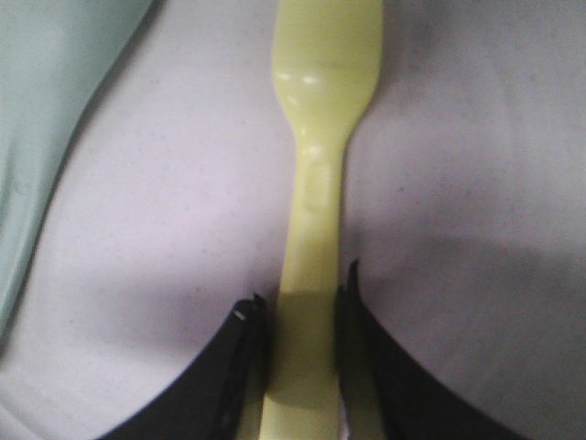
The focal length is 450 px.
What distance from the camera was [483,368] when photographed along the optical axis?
0.125m

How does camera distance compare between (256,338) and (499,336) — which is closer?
(256,338)

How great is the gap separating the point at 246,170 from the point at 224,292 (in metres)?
0.035

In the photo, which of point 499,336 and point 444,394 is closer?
point 444,394

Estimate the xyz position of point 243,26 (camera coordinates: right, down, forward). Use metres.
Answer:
(-0.012, -0.046, 0.115)

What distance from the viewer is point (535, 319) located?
122mm

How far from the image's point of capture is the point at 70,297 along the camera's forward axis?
0.127 metres

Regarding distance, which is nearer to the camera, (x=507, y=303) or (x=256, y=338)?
(x=256, y=338)

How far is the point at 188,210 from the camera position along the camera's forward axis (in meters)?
0.122

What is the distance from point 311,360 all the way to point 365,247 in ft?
0.106

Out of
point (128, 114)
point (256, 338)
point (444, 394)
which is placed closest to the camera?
point (444, 394)

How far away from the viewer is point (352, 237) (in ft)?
0.396

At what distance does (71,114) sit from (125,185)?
0.022m

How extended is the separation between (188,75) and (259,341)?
69 millimetres

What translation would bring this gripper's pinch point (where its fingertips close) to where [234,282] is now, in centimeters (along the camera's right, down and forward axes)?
(-1.8, -1.2, 0.8)

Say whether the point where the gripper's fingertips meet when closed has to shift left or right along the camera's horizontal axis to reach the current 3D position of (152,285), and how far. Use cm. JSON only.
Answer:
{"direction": "left", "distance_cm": 4.1}

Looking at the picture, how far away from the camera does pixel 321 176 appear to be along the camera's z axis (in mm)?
116

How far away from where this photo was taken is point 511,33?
10.8 cm

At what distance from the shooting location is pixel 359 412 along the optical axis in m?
0.088

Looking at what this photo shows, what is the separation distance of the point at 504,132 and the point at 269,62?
0.061m

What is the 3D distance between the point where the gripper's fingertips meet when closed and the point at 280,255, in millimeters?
21

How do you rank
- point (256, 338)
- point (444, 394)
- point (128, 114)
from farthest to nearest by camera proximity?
1. point (128, 114)
2. point (256, 338)
3. point (444, 394)

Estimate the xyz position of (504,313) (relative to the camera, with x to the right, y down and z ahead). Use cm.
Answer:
(5.7, 2.8, 12.2)

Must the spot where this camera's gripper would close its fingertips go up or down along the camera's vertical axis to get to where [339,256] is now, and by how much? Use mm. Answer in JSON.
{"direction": "up", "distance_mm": 20}

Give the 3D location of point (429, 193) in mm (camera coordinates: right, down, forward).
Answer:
(36, -4, 118)

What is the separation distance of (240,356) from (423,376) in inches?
1.30

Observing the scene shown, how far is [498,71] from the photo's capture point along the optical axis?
11.0cm
